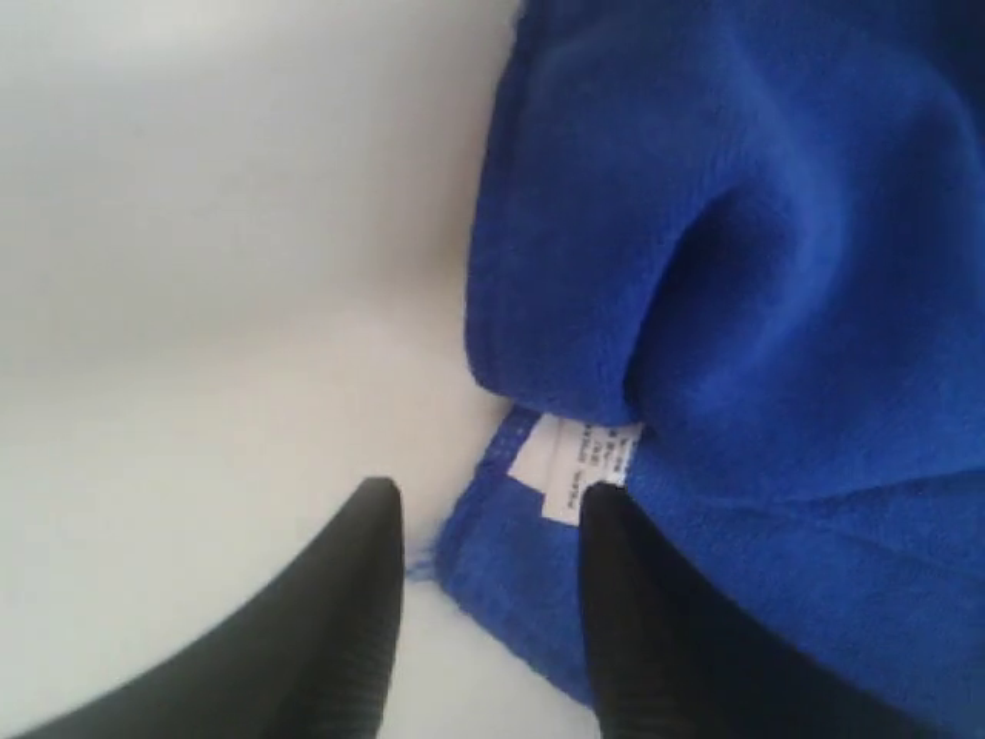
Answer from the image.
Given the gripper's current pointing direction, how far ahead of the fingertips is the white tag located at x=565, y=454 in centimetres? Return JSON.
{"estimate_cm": 2.7}
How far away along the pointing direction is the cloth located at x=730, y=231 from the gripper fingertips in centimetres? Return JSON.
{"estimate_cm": 3.8}
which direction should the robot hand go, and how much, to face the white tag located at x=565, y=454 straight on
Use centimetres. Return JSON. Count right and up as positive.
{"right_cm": 1.5, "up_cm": 0.0}
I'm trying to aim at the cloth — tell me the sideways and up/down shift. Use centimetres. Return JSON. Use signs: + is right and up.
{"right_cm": 4.6, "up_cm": 4.1}
